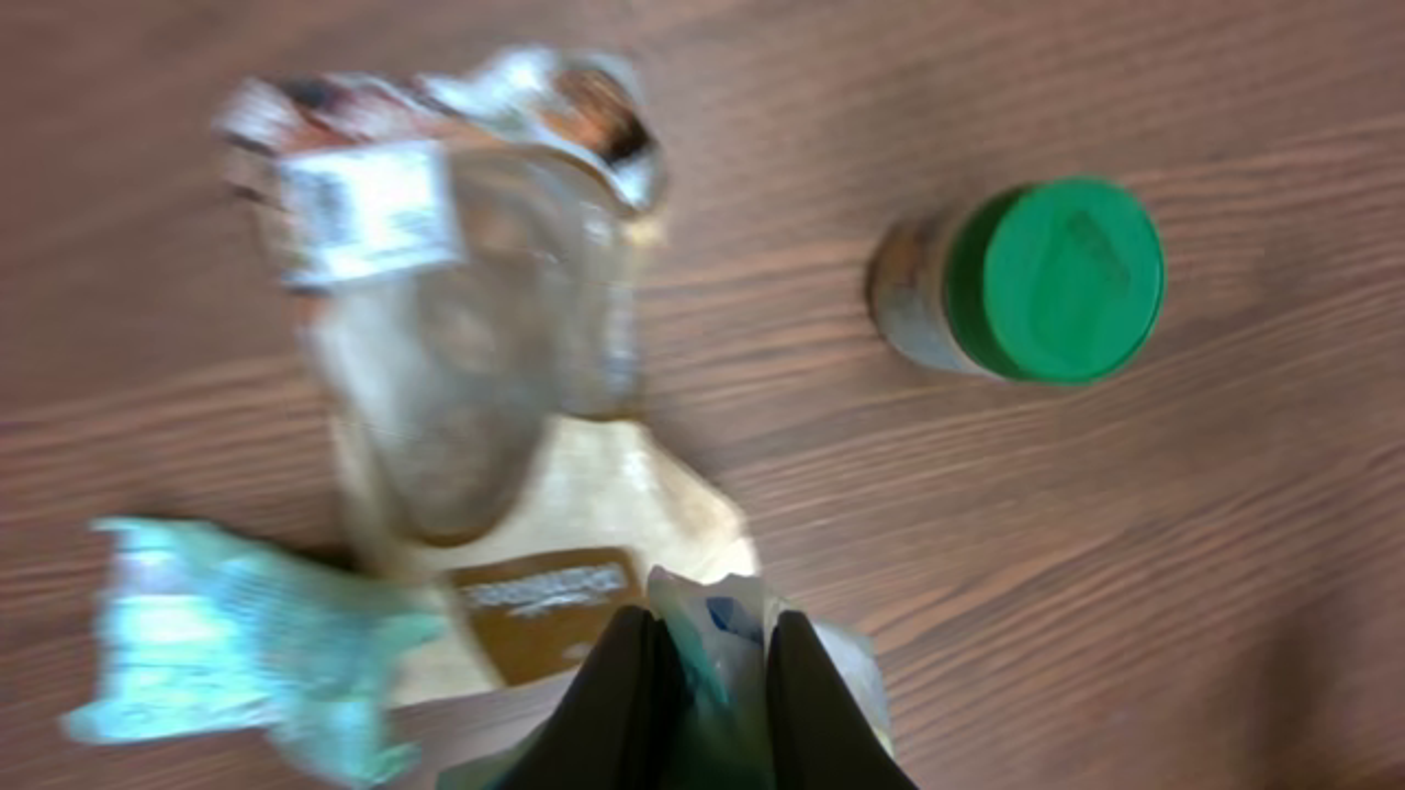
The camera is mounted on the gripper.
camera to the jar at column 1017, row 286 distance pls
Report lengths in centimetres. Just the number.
22.0
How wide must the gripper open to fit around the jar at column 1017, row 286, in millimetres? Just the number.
60
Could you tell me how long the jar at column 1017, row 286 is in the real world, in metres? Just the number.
0.104
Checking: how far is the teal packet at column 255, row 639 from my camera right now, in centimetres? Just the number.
23.7
